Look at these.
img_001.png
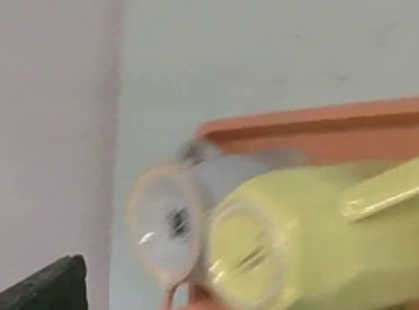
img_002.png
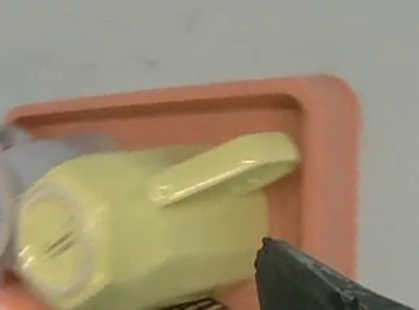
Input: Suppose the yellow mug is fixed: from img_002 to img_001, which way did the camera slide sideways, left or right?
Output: Left.
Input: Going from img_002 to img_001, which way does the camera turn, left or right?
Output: Left.
